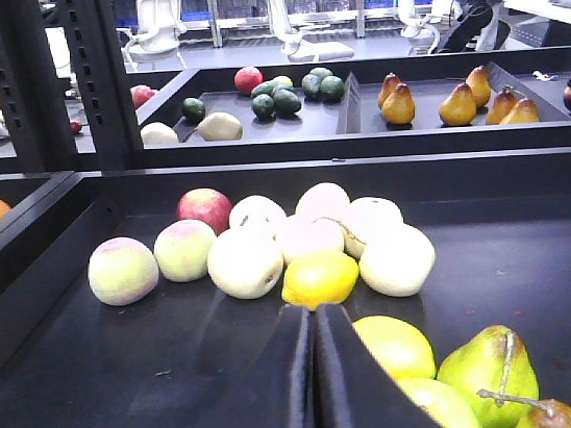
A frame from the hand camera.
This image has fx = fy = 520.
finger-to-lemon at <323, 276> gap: 17 inches
